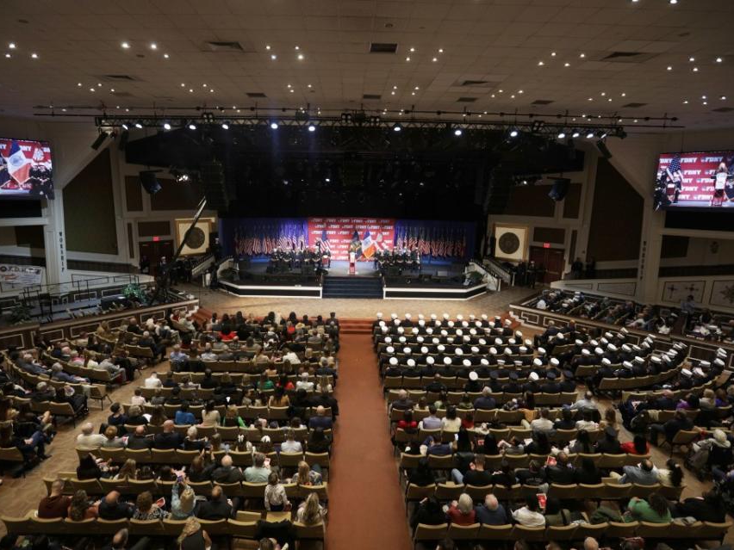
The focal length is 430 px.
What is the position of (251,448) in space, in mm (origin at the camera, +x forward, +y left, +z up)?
(7410, 2004, -3024)

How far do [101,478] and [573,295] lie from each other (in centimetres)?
2029

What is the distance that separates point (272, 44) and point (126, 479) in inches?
321

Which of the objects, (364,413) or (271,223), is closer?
(364,413)

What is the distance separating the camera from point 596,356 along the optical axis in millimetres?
13157

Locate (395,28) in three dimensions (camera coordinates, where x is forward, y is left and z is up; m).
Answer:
(7.67, -0.50, 4.36)

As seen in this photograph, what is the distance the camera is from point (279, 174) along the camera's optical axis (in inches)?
801

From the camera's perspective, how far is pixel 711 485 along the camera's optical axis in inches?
326

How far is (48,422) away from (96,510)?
3.96 meters

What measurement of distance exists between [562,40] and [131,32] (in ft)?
26.4

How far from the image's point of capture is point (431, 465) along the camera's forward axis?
753 cm

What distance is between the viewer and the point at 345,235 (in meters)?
28.9

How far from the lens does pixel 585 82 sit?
10965 mm

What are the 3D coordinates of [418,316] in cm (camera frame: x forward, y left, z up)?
(1836, -215, -175)

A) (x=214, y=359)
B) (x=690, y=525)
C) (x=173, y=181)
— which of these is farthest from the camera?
(x=173, y=181)

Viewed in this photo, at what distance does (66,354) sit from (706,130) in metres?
24.1

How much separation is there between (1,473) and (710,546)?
1180 cm

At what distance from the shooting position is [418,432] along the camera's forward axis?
8.42 meters

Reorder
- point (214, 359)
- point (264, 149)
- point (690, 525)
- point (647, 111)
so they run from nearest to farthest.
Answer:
point (690, 525), point (214, 359), point (647, 111), point (264, 149)

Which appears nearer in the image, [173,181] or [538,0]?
[538,0]

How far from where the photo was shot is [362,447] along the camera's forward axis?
9.08m

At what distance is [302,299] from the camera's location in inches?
842

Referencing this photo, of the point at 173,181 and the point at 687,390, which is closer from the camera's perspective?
the point at 687,390
